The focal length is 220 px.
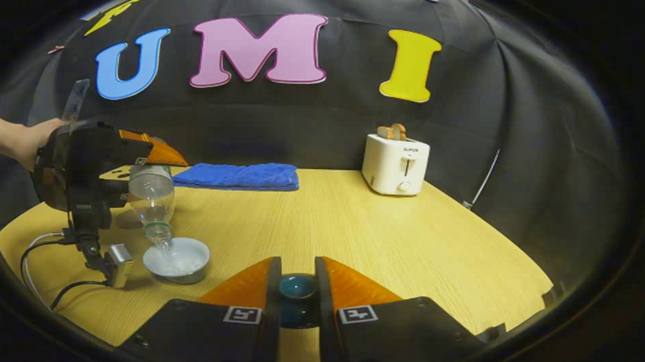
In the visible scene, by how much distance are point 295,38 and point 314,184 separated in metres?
0.491

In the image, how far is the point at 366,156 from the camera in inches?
26.76

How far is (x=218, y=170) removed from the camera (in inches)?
24.41

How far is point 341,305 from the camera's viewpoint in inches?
3.22

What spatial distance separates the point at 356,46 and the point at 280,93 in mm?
286

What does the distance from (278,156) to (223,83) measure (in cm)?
31.6

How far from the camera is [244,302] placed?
0.256 feet

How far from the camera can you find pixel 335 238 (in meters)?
0.357

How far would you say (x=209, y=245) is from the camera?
11.81 inches

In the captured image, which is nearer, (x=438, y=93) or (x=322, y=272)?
(x=322, y=272)

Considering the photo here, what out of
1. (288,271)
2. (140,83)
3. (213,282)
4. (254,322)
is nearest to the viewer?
(254,322)

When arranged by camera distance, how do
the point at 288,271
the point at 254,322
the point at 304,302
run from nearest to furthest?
the point at 254,322 < the point at 304,302 < the point at 288,271

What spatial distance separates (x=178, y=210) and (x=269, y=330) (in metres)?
0.442

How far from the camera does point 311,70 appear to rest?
0.542 m

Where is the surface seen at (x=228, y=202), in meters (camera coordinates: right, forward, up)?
(-0.216, 0.465, -0.057)

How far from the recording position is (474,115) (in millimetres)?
619

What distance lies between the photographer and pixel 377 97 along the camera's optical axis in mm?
603

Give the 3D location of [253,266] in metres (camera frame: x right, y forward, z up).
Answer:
(-0.041, 0.120, -0.061)

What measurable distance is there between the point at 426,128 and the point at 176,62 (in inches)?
33.20

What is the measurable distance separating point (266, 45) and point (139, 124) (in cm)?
52.9

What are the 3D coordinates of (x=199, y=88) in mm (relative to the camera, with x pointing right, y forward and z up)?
(-362, 521, 322)

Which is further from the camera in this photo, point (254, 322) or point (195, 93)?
point (195, 93)

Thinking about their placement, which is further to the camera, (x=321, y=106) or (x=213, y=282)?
(x=321, y=106)
